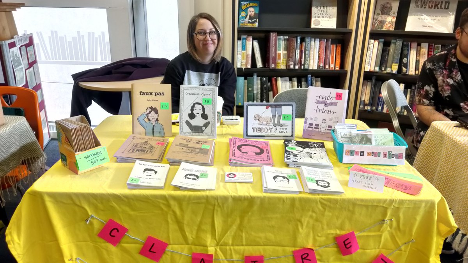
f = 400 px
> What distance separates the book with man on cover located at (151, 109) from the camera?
~1.56 m
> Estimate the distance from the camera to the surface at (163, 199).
~1.26 m
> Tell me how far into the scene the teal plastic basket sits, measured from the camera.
~1.42 m
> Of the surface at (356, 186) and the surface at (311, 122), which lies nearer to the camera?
The surface at (356, 186)
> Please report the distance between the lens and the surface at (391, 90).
~2.07 m
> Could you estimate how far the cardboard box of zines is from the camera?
~1.33 m
